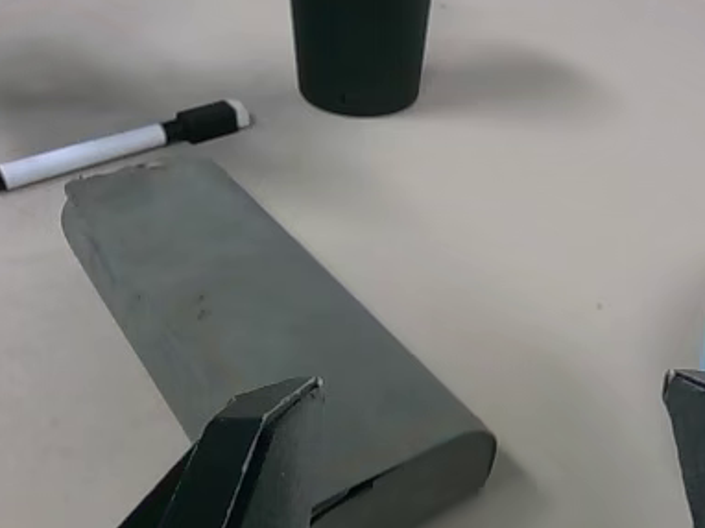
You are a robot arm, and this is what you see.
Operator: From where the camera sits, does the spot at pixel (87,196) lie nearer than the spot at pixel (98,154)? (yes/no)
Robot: yes
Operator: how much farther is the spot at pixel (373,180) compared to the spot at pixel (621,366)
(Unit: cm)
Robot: approximately 8.7 centimetres
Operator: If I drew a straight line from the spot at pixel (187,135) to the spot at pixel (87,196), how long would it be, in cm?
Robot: approximately 8.4 centimetres
